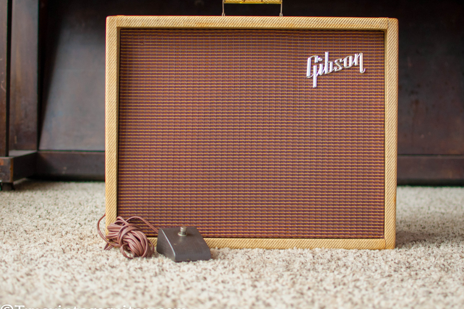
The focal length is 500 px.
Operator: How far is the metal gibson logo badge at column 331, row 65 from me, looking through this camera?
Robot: 897 mm from the camera.
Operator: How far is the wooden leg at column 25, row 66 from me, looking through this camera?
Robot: 1566 mm from the camera.
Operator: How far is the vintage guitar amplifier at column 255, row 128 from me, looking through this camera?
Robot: 903 mm from the camera.
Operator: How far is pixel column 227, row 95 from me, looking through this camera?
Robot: 902 mm from the camera.
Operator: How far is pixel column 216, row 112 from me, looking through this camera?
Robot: 902 mm from the camera.
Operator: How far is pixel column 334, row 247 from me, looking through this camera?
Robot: 898 mm from the camera.
